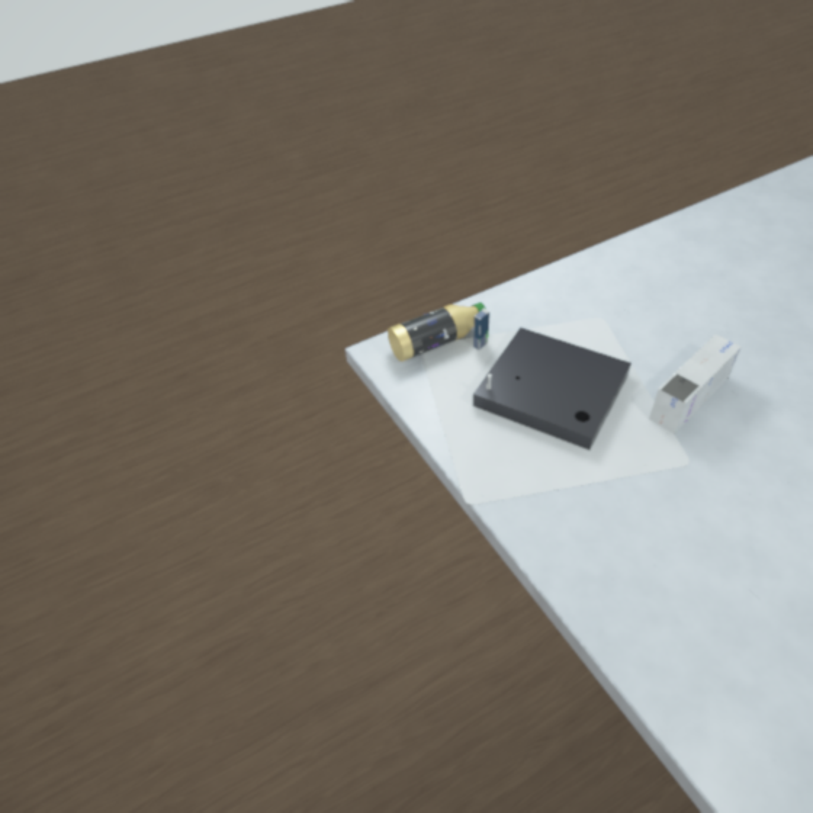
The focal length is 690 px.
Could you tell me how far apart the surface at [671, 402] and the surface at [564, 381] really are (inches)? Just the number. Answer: 5.6
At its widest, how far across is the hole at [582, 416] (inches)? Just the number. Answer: 0.8
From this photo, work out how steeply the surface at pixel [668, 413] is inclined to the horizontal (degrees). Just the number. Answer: 90
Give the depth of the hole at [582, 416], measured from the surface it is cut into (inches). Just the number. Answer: 0.4
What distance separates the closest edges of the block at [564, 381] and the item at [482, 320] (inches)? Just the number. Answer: 1.5
